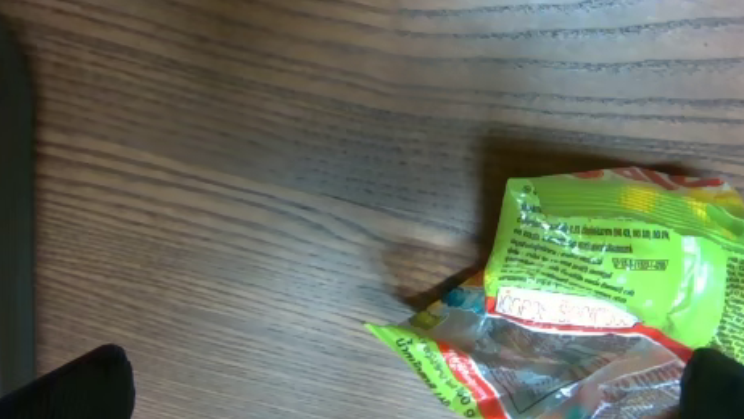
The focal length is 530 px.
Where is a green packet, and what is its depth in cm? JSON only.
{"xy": [632, 245], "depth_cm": 16.1}
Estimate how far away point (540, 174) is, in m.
0.207
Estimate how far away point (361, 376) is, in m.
0.254
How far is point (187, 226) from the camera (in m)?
0.227
